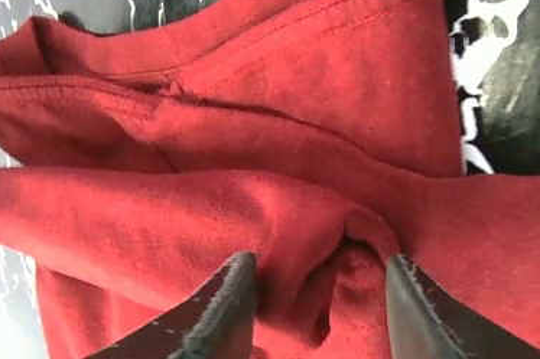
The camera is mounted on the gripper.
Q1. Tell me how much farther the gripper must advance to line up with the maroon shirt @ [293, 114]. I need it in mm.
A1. about 52 millimeters

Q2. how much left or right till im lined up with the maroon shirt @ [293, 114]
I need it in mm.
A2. left: 8 millimeters

